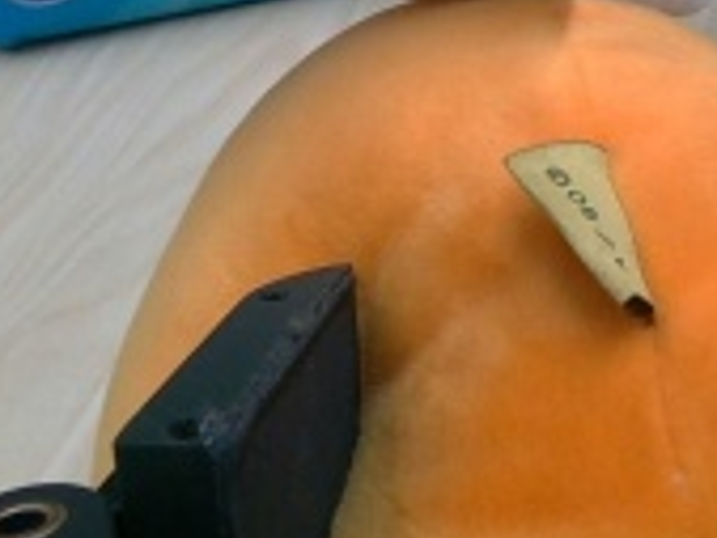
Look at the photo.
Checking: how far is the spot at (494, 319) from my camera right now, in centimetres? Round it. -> 9 centimetres
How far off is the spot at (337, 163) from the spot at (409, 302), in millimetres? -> 18 millimetres
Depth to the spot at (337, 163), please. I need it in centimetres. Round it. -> 10 centimetres
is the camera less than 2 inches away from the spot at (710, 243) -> nope
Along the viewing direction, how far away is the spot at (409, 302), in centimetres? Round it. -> 10 centimetres
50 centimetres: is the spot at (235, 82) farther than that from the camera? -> nope
